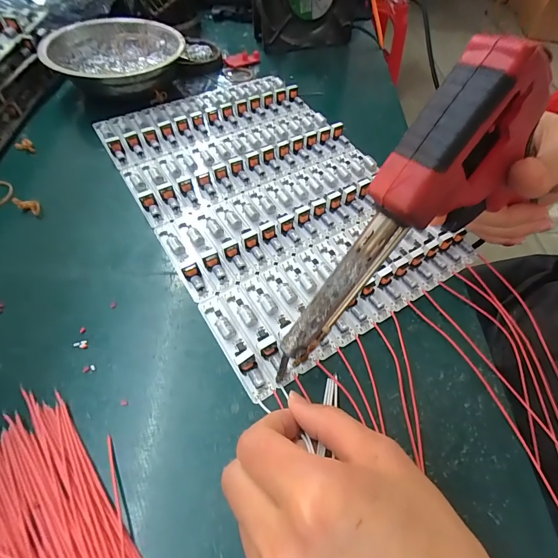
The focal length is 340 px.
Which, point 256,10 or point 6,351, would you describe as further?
point 256,10

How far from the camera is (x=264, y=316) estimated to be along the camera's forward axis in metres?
0.220

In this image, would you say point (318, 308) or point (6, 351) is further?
point (6, 351)

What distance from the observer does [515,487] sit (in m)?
0.164

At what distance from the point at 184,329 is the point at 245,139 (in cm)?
19.0

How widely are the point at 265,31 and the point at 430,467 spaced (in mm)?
474

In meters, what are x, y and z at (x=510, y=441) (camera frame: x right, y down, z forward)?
(0.127, 0.089, 0.176)

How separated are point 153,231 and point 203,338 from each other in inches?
3.87

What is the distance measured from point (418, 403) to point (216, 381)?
0.381 ft

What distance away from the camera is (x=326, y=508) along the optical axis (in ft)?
0.357

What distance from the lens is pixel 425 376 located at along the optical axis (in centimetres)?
19.6

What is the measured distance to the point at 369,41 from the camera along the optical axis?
0.451 meters

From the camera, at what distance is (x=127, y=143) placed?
0.310m

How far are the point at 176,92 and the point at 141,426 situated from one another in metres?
0.329

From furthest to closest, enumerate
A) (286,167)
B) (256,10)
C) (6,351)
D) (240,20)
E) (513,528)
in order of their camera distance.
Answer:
(240,20) → (256,10) → (286,167) → (6,351) → (513,528)

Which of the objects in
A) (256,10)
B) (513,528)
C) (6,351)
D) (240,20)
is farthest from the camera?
(240,20)

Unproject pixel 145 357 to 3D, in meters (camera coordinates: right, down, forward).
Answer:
(-0.077, 0.047, 0.210)

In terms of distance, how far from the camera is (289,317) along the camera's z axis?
0.723 ft

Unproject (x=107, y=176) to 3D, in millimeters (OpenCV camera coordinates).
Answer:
(-141, -85, 298)

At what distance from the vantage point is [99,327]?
222mm

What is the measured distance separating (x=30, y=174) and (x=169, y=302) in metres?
0.176

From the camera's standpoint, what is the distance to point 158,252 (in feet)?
0.829

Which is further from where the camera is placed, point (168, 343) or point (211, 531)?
point (168, 343)
